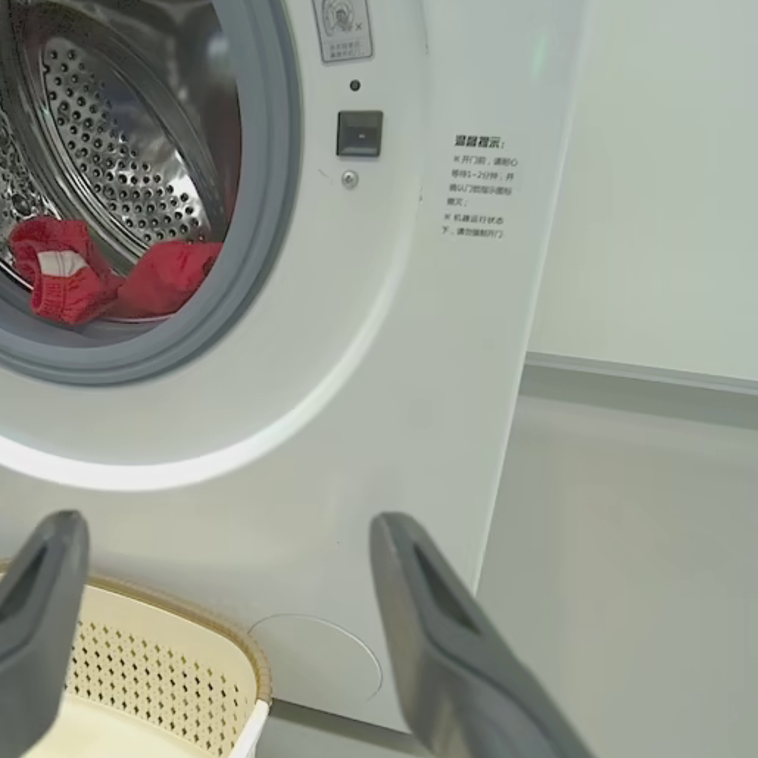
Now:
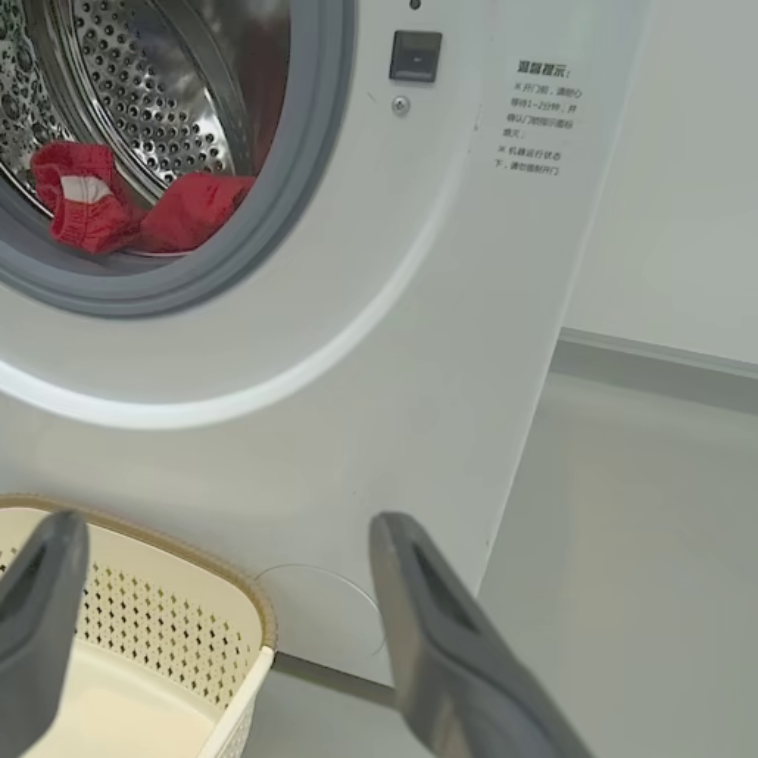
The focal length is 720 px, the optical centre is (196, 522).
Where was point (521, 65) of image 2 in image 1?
[458, 139]
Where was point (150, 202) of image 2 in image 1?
[130, 265]
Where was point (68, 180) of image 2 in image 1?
[45, 255]
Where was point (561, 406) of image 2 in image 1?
[549, 433]
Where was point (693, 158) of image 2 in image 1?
[657, 186]
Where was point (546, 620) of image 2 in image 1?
[545, 650]
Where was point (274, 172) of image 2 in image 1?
[238, 241]
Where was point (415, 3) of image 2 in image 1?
[355, 85]
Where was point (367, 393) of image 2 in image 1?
[342, 447]
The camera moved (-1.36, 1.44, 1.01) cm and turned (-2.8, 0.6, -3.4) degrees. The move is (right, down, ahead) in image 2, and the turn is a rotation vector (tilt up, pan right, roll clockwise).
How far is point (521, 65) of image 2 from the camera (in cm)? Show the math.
Same point in image 1: (458, 139)
Lens distortion: too large to triangulate
Estimated depth ≈ 30.5 cm
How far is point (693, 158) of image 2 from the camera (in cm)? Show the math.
Same point in image 1: (657, 186)
Lens distortion: too large to triangulate
Estimated depth ≈ 78.3 cm
